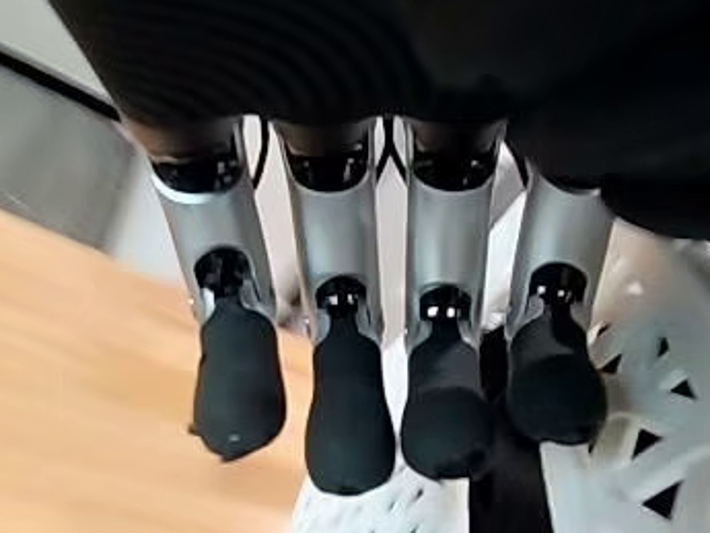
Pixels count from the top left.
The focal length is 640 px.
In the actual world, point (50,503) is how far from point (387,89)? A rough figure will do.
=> Approx. 0.29 metres
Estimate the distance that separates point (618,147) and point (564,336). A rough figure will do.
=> Approx. 0.05 metres
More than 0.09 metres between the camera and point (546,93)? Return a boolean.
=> False
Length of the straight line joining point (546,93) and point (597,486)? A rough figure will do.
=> Approx. 0.06 metres
